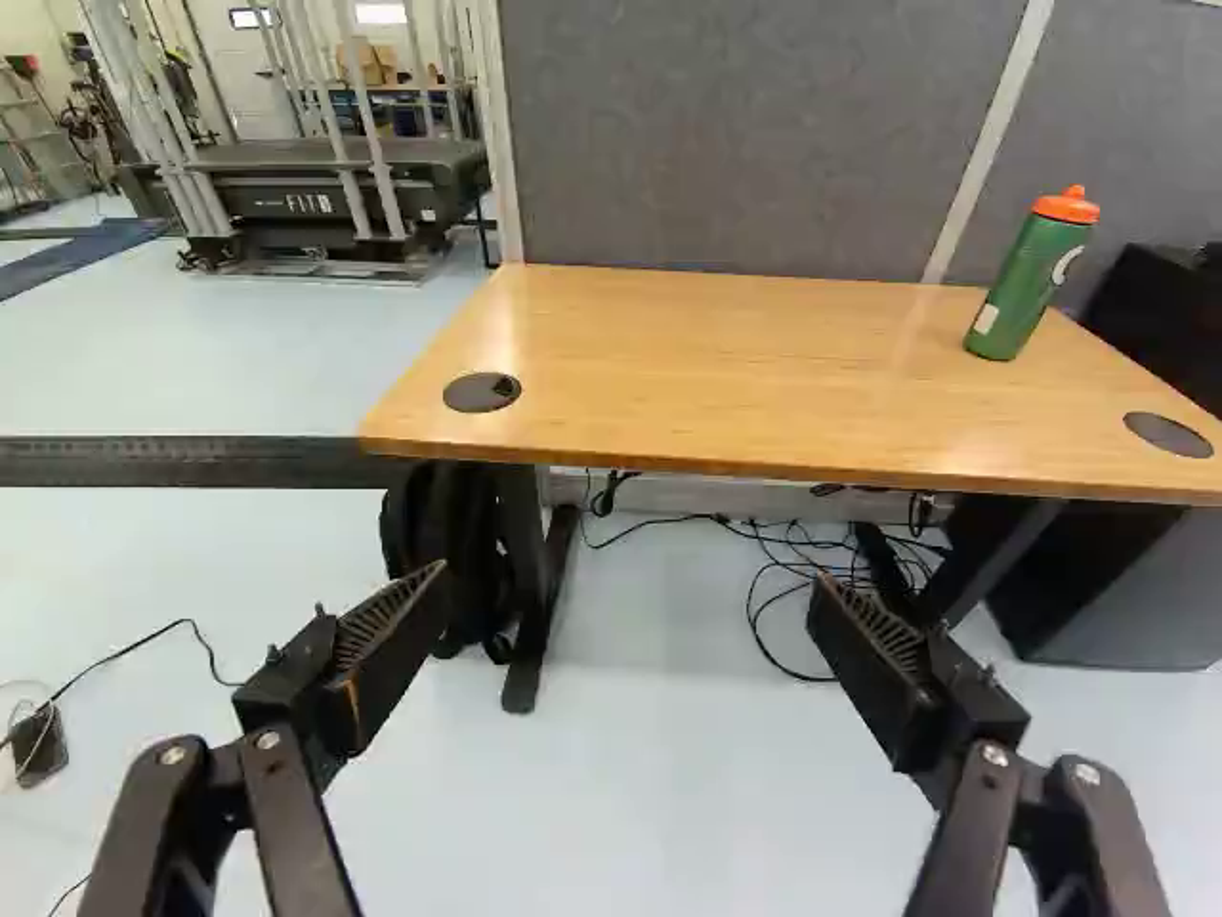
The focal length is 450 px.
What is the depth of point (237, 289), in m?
2.713
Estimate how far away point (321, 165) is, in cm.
230.9
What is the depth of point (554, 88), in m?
0.745
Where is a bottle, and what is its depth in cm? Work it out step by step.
Location: (1030, 283)
Opposite edges: (1004, 258), (1058, 286)
Size in pixels = sqrt((1058 - 1004)^2 + (286 - 258)^2) = 61 px
Actual size: about 7.4 cm
Distance from the camera = focal length * actual size / size in pixels = 450 * 7.4 / 61 = 54.6 cm
